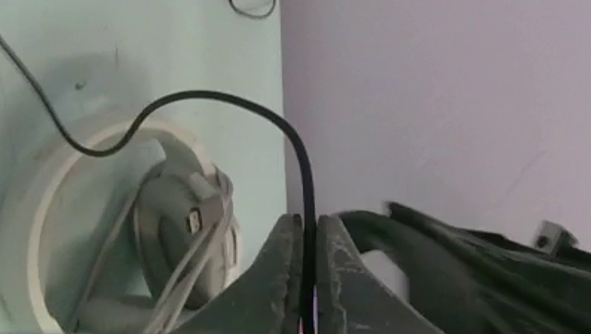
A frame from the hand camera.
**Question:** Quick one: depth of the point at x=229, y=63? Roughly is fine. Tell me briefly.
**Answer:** Relative to the camera, the point at x=229, y=63 sits at a depth of 66 centimetres.

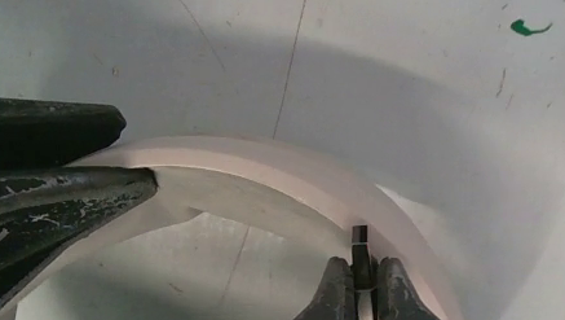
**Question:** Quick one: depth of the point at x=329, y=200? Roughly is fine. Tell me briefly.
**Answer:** Relative to the camera, the point at x=329, y=200 sits at a depth of 15 centimetres.

